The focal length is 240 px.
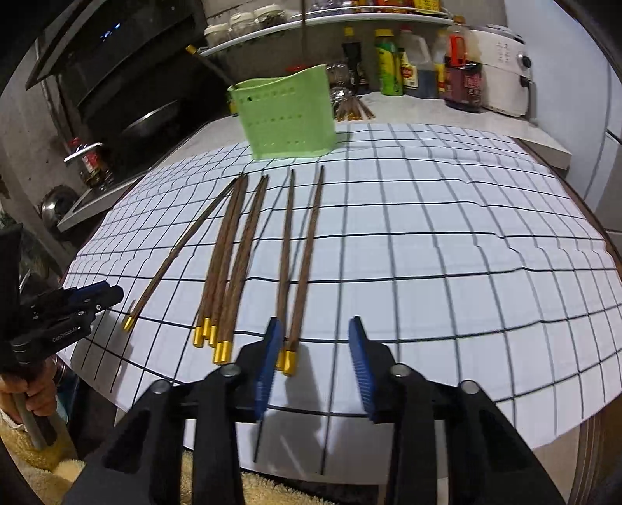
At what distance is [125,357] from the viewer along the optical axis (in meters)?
0.162

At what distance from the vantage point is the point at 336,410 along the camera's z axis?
0.393 ft

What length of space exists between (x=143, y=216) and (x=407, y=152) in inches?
17.05

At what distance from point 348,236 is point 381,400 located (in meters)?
0.157

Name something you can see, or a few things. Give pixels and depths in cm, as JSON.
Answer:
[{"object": "green perforated holder", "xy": [289, 116], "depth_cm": 28.8}]

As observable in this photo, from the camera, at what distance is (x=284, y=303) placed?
0.173 m

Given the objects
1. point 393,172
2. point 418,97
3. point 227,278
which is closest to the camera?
point 227,278

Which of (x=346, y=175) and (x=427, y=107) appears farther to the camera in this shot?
(x=427, y=107)

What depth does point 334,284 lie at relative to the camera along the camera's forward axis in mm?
177

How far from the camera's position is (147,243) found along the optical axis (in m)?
0.268

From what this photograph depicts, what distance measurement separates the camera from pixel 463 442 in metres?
0.043

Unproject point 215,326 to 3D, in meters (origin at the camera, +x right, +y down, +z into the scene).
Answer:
(-0.074, 0.046, 0.166)

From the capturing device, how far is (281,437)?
113mm

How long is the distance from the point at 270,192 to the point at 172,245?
0.138 metres

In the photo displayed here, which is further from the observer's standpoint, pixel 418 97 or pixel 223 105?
pixel 223 105

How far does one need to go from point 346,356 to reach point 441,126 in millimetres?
464

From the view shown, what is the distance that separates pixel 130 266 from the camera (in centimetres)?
24.4

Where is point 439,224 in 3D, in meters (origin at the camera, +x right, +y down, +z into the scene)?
(0.114, -0.038, 0.196)
